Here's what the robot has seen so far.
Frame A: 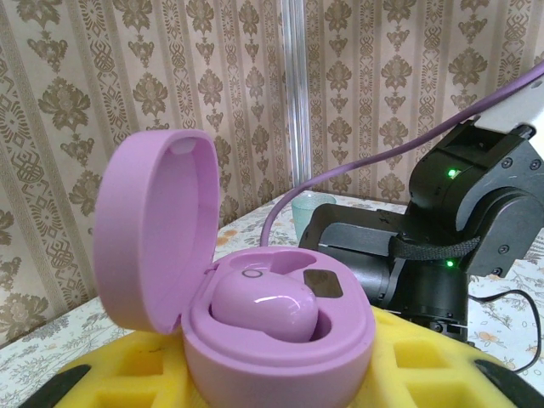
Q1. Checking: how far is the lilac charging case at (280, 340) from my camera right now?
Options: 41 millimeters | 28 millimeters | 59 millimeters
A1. 59 millimeters

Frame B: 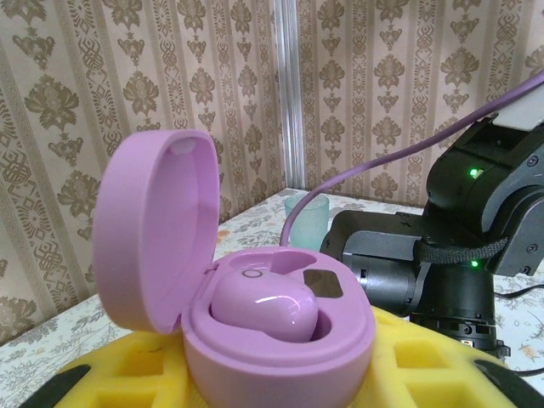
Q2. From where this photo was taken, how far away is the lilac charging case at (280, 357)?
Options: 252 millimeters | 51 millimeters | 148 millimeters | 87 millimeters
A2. 51 millimeters

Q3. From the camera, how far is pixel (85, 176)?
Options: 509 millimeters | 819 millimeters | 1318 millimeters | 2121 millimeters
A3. 509 millimeters

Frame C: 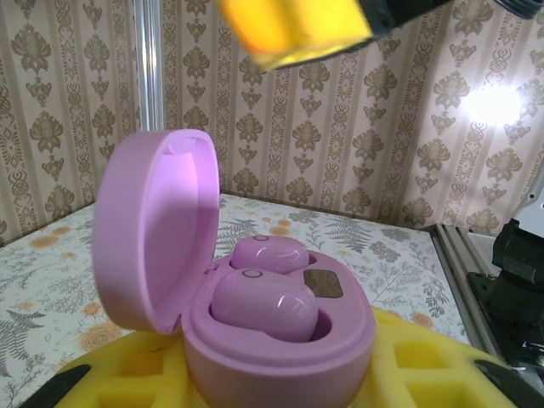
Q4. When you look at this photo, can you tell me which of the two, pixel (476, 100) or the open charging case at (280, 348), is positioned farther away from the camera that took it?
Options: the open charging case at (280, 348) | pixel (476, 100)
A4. pixel (476, 100)

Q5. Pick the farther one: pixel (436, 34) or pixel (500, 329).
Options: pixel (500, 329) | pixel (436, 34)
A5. pixel (436, 34)

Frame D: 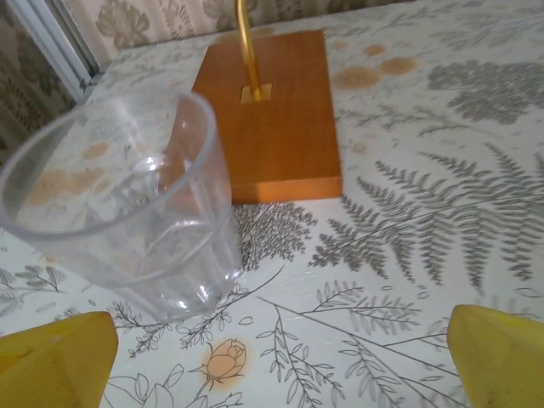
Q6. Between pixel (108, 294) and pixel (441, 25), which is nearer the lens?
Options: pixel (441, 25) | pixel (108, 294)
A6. pixel (108, 294)

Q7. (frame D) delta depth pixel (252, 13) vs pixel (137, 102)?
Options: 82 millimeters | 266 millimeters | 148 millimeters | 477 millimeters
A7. 266 millimeters

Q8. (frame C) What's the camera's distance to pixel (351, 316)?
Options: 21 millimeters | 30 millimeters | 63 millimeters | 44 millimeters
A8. 63 millimeters

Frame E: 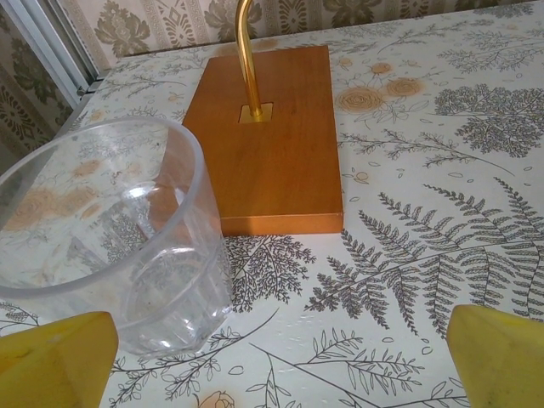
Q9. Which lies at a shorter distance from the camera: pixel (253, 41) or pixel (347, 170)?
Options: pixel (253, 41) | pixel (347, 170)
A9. pixel (347, 170)

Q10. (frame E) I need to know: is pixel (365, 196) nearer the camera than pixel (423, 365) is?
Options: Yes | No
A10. No

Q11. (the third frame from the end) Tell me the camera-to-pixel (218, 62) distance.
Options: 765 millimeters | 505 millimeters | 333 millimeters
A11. 765 millimeters

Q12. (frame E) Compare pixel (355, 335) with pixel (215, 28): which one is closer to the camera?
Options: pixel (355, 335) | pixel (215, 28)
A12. pixel (355, 335)

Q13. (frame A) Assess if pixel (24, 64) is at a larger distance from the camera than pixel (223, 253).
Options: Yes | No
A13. No

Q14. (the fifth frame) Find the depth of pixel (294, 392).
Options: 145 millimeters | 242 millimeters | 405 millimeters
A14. 145 millimeters

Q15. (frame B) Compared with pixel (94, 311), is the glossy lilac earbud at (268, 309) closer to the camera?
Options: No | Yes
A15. Yes

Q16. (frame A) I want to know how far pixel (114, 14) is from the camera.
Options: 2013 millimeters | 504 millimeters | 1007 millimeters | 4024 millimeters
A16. 504 millimeters

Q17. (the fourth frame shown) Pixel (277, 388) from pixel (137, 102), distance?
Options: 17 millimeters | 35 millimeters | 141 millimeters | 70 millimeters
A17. 141 millimeters

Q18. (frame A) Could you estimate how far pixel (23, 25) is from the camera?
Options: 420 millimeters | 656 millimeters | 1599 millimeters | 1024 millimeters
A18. 420 millimeters

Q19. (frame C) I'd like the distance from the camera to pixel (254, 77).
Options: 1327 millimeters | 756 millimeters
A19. 756 millimeters

